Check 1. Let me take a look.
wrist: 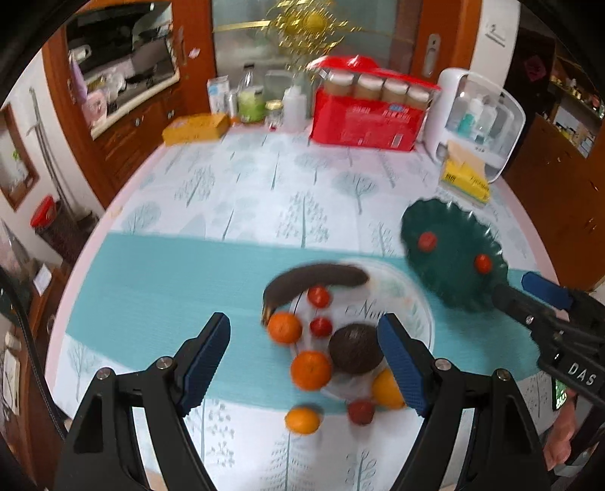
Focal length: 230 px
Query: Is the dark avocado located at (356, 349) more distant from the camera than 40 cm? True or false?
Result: False.
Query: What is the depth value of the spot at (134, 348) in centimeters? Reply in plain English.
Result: 24.3 cm.
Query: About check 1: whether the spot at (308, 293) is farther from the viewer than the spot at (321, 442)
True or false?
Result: True.
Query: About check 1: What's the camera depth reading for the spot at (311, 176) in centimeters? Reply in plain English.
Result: Its depth is about 45.2 cm.
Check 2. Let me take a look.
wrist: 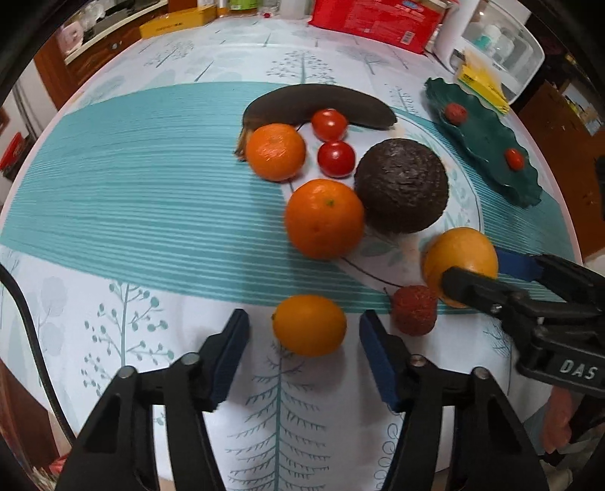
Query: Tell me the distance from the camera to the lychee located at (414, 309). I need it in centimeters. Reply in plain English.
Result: Roughly 11.3 cm from the viewpoint.
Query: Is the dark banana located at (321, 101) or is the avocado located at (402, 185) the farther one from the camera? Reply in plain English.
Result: The dark banana lies farther out.
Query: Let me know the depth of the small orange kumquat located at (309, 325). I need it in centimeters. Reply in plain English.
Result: The small orange kumquat located at (309, 325) sits about 10.1 cm away.
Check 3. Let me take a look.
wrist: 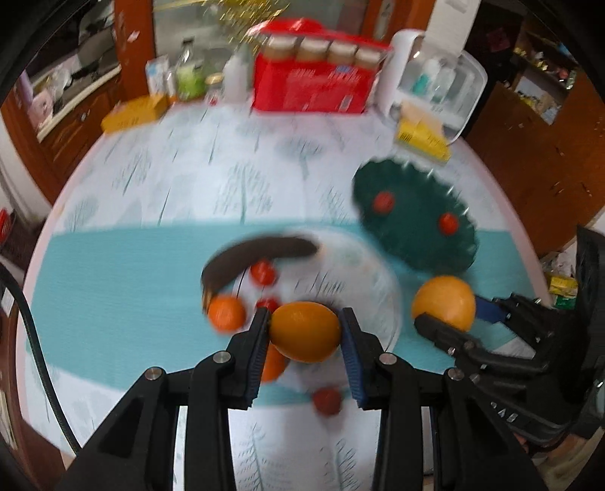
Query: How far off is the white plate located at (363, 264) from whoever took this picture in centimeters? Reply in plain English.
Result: Maybe 29.2 cm.
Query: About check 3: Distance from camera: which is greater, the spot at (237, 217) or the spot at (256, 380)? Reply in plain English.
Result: The spot at (237, 217) sits farther back.
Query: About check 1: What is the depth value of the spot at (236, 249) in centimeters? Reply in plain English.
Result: The camera is 34.3 cm from the spot at (236, 249).
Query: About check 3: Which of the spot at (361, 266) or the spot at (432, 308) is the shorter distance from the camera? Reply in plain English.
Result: That's the spot at (432, 308).
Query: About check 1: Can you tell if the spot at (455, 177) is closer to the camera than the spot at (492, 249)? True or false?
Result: False.
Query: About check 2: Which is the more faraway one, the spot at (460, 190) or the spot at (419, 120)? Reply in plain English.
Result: I think the spot at (419, 120).
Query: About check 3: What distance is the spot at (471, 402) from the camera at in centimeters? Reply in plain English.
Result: Its depth is about 5.0 cm.
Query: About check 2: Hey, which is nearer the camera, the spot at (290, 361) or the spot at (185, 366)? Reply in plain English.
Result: That would be the spot at (185, 366).
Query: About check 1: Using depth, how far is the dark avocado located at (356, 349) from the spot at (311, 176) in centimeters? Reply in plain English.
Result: 35.0 cm or so.
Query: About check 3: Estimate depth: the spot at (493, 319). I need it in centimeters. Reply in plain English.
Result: I'd estimate 13.5 cm.
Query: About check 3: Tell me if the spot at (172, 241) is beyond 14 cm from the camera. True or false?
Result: True.
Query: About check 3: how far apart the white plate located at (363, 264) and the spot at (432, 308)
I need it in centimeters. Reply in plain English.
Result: About 15.0 cm, straight-line.
